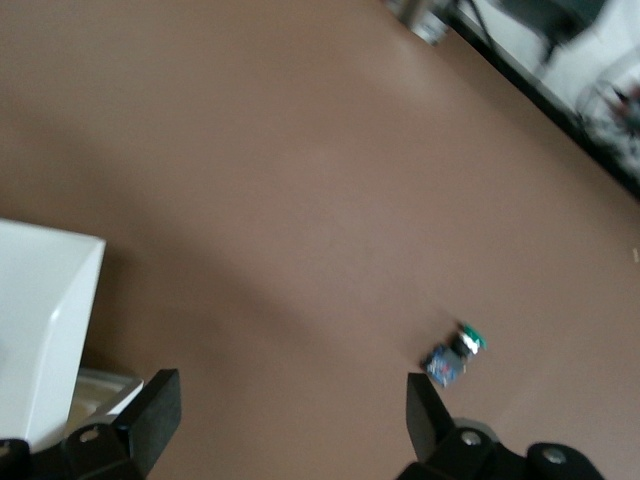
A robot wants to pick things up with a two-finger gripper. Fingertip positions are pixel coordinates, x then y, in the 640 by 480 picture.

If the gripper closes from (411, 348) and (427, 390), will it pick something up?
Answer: No

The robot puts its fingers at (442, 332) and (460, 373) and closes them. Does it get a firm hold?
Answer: Yes

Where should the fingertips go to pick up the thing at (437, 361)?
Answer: [[439, 335], [464, 367]]

